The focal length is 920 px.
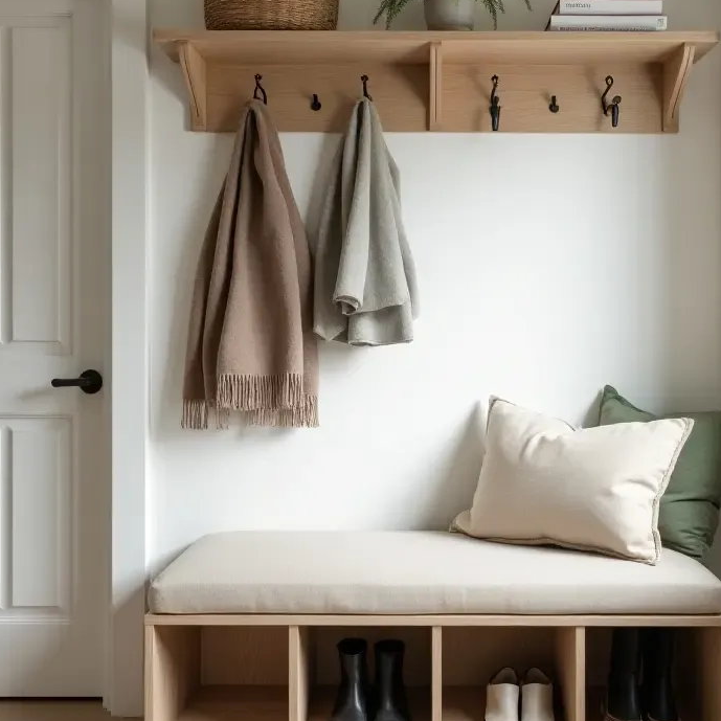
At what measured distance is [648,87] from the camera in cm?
236

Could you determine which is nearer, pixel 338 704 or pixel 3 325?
pixel 338 704

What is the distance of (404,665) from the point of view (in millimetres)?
2428

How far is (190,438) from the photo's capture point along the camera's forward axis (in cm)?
244

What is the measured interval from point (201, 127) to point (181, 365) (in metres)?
0.62

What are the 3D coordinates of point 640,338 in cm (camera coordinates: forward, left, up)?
(238, -74, 6)

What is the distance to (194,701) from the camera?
92.9 inches

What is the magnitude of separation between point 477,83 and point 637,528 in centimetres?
120

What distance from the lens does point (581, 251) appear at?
7.83 ft

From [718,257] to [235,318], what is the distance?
1262 millimetres

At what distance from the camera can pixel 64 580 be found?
251cm

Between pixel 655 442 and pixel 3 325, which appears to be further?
pixel 3 325

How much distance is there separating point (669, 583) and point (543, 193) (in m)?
1.04

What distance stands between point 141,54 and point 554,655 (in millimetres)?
1863

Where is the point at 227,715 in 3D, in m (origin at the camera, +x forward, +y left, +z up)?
(2.27, 0.32, -0.86)

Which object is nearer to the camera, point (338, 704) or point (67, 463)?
point (338, 704)

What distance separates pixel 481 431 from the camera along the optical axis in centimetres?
240

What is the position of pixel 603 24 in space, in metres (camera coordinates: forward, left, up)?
(2.16, -0.58, 0.80)

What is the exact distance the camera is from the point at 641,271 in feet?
7.80

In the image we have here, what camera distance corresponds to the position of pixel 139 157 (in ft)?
7.81

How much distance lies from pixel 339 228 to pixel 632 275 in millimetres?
777
